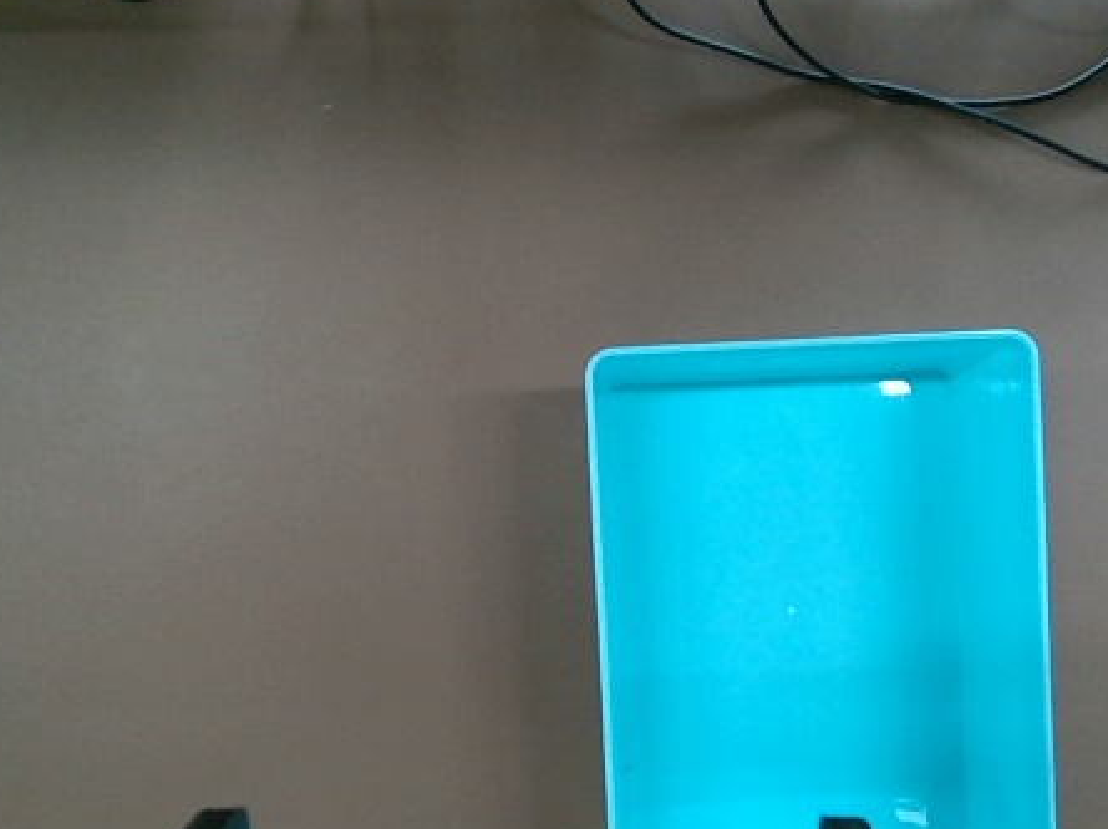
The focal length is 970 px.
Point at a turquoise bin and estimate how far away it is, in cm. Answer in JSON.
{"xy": [825, 556], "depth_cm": 61.0}
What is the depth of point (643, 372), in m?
0.562
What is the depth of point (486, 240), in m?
0.608
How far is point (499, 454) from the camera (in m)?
0.608
